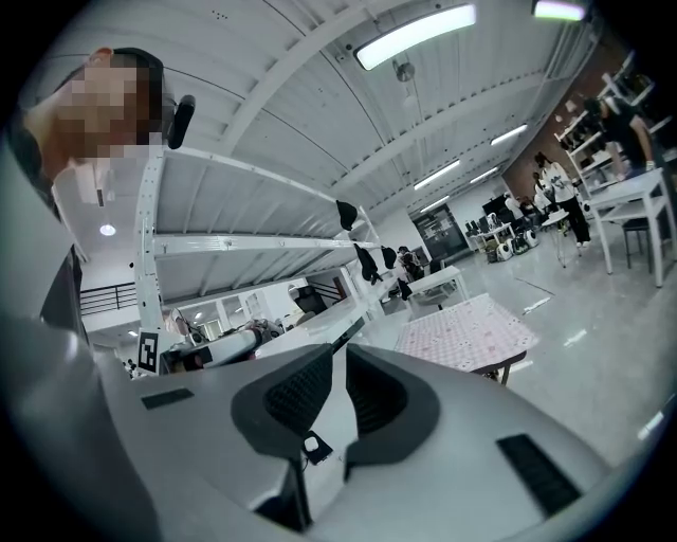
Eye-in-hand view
Measured from the camera, the farther of the spot at pixel (263, 161) and the spot at pixel (410, 170) is the spot at pixel (410, 170).
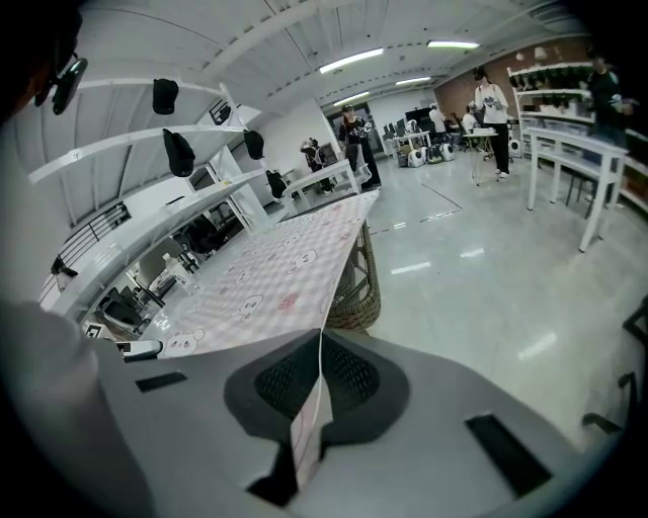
Measured from the camera, the farther of the spot at pixel (439, 148) and the spot at pixel (251, 134) is the spot at pixel (439, 148).
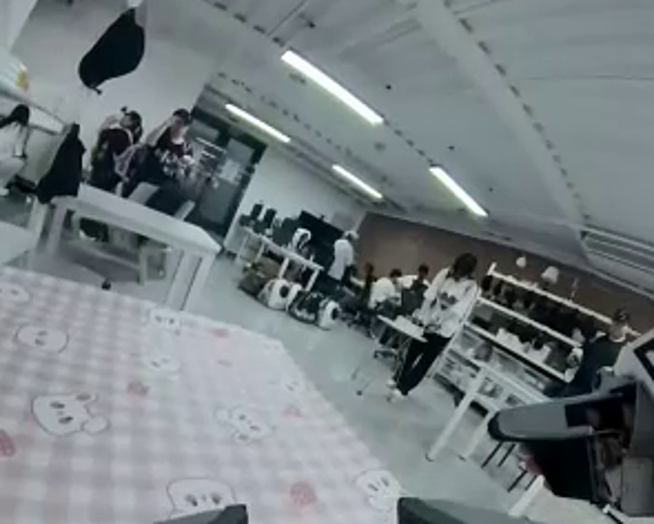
Measured from the camera, the farther of the spot at pixel (457, 434) and the spot at pixel (329, 318) is the spot at pixel (329, 318).
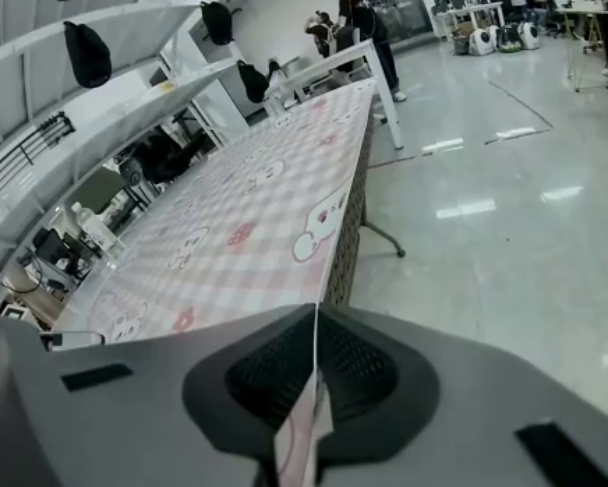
Measured from the camera, the farther of the spot at pixel (466, 313) and the spot at pixel (336, 32) is the spot at pixel (336, 32).
